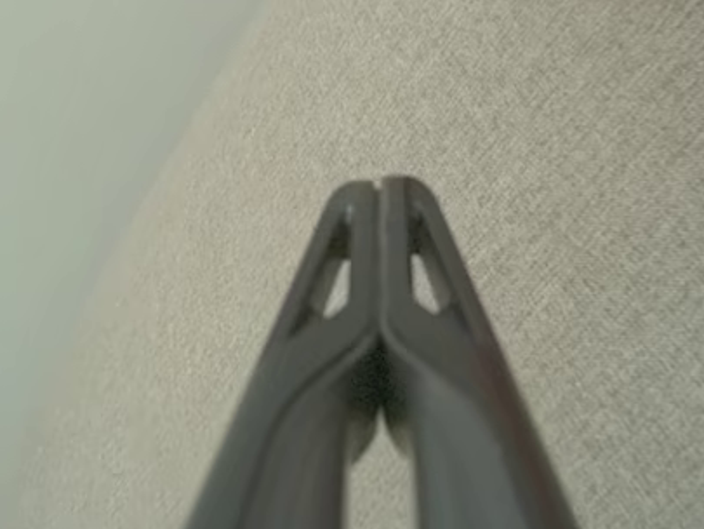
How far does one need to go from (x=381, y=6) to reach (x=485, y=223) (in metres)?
0.131

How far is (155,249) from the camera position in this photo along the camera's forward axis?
46.6 cm

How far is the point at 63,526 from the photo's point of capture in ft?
1.460

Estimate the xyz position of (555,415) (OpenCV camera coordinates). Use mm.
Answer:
(46, 33, 199)

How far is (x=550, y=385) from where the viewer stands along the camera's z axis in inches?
8.00

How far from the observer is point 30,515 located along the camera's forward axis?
499 mm

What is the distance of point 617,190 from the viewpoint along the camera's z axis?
0.201m

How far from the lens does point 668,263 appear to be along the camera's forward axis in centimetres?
18.5

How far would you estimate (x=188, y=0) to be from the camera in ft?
2.294

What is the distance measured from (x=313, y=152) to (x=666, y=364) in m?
0.188

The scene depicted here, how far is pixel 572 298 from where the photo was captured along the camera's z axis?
0.204m

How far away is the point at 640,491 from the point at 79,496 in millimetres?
330

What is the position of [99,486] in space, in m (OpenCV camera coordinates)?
(-0.119, 0.104, 0.421)

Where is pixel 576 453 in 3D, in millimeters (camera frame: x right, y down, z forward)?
(49, 40, 192)

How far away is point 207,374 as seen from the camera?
352 mm
